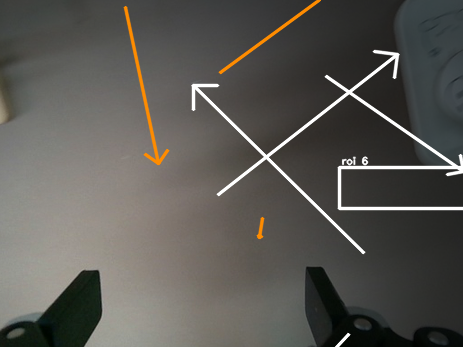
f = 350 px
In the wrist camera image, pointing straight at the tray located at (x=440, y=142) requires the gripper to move up.
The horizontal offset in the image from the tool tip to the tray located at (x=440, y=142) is 27.8 centimetres right.
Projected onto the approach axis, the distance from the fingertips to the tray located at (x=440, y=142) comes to 27.5 centimetres.
